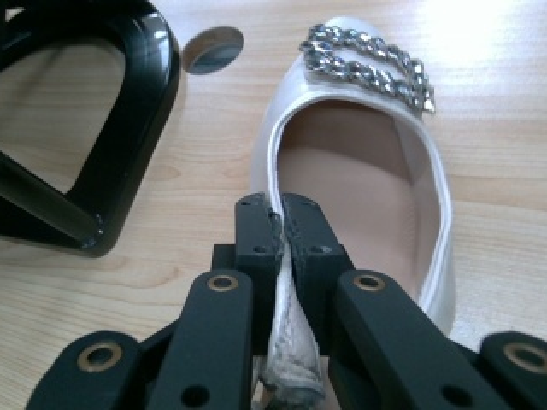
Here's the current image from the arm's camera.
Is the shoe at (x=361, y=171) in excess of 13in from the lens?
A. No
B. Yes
A
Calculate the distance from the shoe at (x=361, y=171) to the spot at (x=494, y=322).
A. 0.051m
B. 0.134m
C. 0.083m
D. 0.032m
C
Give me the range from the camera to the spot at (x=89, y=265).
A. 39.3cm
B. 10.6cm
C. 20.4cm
C
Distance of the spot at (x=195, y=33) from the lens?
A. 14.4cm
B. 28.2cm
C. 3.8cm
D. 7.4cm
B
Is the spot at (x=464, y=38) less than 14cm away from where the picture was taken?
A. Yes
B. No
B
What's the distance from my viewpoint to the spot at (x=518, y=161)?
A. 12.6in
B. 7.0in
B
